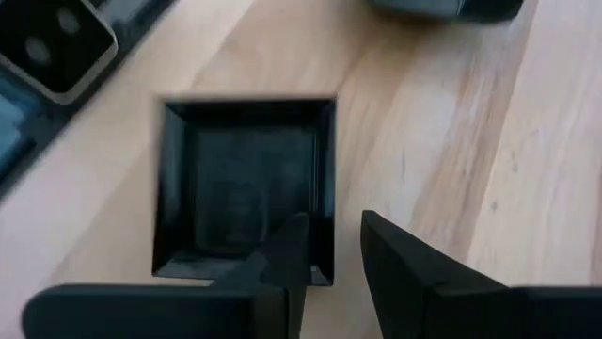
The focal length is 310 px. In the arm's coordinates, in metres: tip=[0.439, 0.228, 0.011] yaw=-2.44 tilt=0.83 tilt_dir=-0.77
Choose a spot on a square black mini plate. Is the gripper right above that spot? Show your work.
Square black mini plate: at (247, 151)
Going straight down, the gripper lands at: (331, 224)
Gap right in the image: about -0.034 m
Gap up in the image: about 0.031 m
Image right, in the arm's axes = (cos(yaw), sin(yaw)) = (cos(-2.44), sin(-2.44)) = (-0.764, -0.645)
Image up, in the arm's axes = (-sin(yaw), cos(yaw)) = (0.645, -0.764)
Move = gap right * image right + gap up * image up = -0.034 * (-0.764, -0.645) + 0.031 * (0.645, -0.764) = (0.046, -0.002) m
Target = tip + move = (0.439, 0.228) + (0.046, -0.002) = (0.485, 0.226) m
Distance to move = sqrt(0.046^2 + (-0.002)^2) = 0.046 m
Lined up (within 0.02 m)? 0.046 >= 0.02, so no
